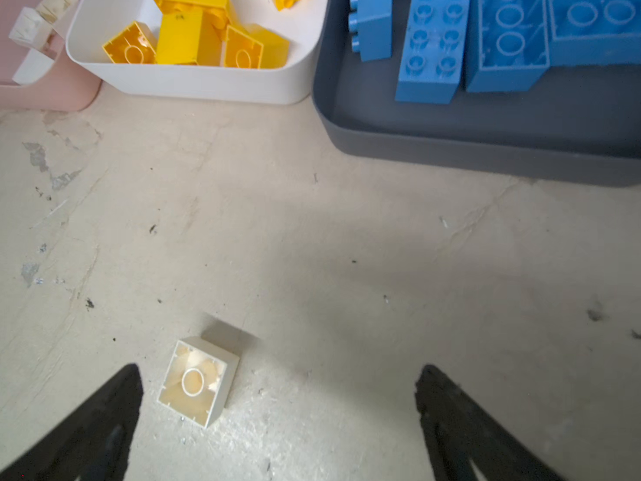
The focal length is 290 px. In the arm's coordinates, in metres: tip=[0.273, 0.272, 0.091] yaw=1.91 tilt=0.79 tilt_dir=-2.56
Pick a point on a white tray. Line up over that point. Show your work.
White tray: at (118, 2)
Spot straight below the gripper: (308, 359)
Offset right in the image ≈ -0.144 m
Offset up in the image ≈ 0.252 m
Image right, in the arm's axes = (cos(yaw), sin(yaw)) = (cos(1.91), sin(1.91)) = (-0.333, 0.943)
Image up, in the arm's axes = (-sin(yaw), cos(yaw)) = (-0.943, -0.333)
Move = offset right · image right + offset up · image up = -0.144 · (-0.333, 0.943) + 0.252 · (-0.943, -0.333) = (-0.190, -0.220) m
New position = tip + move = (0.273, 0.272) + (-0.190, -0.220) = (0.083, 0.052) m
Distance to move = √((-0.190)² + (-0.220)²) = 0.291 m
Lined up already (within 0.02 m)? 0.291 ≥ 0.02, so no
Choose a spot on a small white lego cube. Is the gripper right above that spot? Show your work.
Small white lego cube: at (202, 365)
Spot straight below the gripper: (308, 359)
Offset right in the image ≈ -0.055 m
Offset up in the image ≈ -0.002 m
Image right, in the arm's axes = (cos(yaw), sin(yaw)) = (cos(1.91), sin(1.91)) = (-0.333, 0.943)
Image up, in the arm's axes = (-sin(yaw), cos(yaw)) = (-0.943, -0.333)
Move = offset right · image right + offset up · image up = -0.055 · (-0.333, 0.943) + (-0.002) · (-0.943, -0.333) = (0.020, -0.051) m
New position = tip + move = (0.273, 0.272) + (0.020, -0.051) = (0.293, 0.221) m
Distance to move = √(0.020² + (-0.051)²) = 0.055 m
Lined up (within 0.02 m)? 0.055 ≥ 0.02, so no
